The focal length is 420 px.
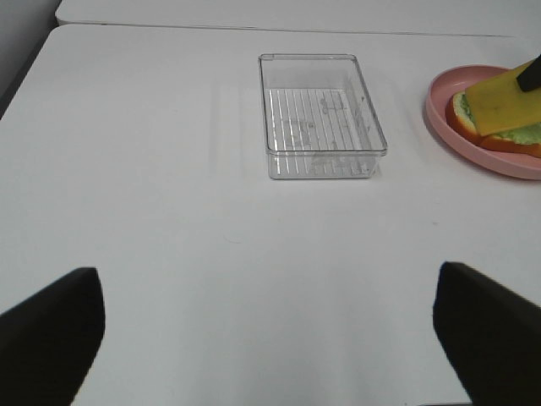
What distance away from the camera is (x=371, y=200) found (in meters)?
0.461

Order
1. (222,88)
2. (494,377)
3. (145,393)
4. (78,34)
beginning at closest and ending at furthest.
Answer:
1. (494,377)
2. (145,393)
3. (222,88)
4. (78,34)

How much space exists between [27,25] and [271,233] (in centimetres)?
51.7

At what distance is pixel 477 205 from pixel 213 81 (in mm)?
371

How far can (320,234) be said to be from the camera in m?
0.426

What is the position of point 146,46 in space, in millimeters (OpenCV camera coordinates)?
(-185, -209, 634)

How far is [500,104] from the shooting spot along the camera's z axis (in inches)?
19.20

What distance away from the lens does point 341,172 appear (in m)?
0.475

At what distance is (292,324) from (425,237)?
17.1 cm

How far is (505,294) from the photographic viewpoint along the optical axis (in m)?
0.098

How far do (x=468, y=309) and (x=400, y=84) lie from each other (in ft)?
1.809

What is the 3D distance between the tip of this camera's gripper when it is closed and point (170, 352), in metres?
0.256

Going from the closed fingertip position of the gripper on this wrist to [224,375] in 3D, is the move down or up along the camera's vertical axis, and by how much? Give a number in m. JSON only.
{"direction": "down", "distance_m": 0.119}

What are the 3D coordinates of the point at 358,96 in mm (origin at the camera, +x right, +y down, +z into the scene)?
(115, -113, 535)

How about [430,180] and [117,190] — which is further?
[430,180]

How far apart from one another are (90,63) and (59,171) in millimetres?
207

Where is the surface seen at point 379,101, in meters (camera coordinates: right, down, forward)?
(0.153, -0.114, 0.578)

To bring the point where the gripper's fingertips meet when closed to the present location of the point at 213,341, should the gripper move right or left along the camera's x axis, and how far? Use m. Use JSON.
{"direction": "left", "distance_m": 0.046}

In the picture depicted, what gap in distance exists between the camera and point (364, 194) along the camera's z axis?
1.528 ft

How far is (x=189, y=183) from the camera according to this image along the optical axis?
0.461 meters

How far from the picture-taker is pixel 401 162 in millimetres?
502

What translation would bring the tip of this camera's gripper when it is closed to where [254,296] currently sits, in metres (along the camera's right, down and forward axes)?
(-0.013, 0.069, 0.256)

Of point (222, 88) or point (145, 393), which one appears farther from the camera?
point (222, 88)

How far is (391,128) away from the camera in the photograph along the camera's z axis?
0.544 m

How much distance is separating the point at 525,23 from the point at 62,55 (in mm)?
776

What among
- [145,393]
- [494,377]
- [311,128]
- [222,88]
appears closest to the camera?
[494,377]

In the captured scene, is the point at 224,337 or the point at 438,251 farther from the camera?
the point at 438,251
